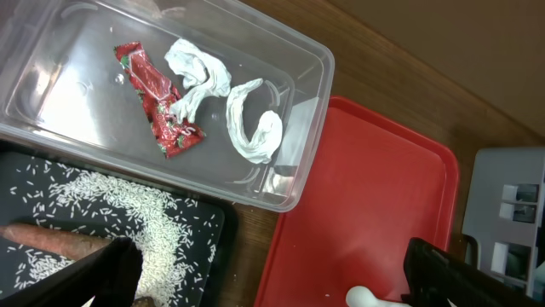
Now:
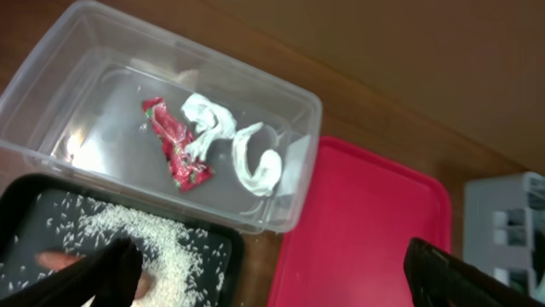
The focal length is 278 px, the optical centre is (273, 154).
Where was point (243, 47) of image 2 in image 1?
out of view
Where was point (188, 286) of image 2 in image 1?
[177, 258]
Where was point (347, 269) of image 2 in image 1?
[345, 241]
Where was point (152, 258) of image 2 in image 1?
[136, 230]
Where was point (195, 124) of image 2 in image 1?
[182, 77]
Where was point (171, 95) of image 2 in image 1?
[151, 39]
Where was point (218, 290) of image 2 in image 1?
[209, 262]
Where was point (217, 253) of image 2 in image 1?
[208, 224]
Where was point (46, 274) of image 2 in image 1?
[16, 248]
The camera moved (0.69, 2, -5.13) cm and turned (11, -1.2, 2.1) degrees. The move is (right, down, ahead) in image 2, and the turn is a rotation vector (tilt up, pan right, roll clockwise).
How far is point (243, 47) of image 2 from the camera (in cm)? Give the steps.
In image 1: out of view, so can't triangulate
Depth by eye ~ 47.7 cm
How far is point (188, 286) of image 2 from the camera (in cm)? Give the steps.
In image 1: (177, 258)
Lens distortion: small
Corrected for the turn = (177, 258) rotated by (-11, 1.2, -2.1) degrees = (180, 327)
Parallax in y = 327 - 286 = 41 px
Pixels from centre = 327 - 154 = 173 px
Depth = (focal length * move down - pixels from centre * move ahead) / parallax = (278 * 2 - 173 * (-5.13)) / 41 = (556 - (-887.49)) / 41 = 1443.49 / 41 = 35.2 cm
